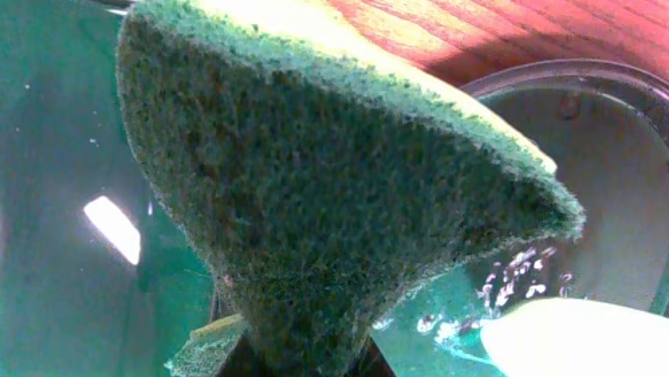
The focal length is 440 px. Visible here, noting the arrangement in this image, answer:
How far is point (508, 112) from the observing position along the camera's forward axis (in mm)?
246

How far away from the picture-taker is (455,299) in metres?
0.287

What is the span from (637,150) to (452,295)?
154mm

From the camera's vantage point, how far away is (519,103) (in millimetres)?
247

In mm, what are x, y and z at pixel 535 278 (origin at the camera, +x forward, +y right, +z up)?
(302, 134, -60)

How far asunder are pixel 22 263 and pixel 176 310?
0.246 ft

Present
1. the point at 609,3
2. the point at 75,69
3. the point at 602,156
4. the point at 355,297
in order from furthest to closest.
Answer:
the point at 602,156, the point at 609,3, the point at 75,69, the point at 355,297

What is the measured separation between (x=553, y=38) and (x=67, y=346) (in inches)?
11.97

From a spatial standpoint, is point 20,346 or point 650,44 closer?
point 20,346

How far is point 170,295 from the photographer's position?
22.0 cm

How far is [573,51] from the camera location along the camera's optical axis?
0.255 metres

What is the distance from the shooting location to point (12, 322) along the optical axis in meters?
0.196

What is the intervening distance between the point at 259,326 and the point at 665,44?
318mm

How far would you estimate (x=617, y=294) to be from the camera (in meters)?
0.340

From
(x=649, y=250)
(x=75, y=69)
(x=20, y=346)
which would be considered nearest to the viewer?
(x=75, y=69)

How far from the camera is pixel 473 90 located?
0.223 m

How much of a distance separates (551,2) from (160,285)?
0.255m

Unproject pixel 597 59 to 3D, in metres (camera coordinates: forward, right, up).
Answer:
(0.251, 0.147, 0.073)

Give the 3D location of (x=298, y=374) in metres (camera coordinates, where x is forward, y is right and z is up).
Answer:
(0.071, -0.006, -0.030)

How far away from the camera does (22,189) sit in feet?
0.583

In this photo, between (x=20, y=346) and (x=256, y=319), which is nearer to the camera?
(x=256, y=319)

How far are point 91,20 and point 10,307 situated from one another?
13.7cm

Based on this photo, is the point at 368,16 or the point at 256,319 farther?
the point at 368,16
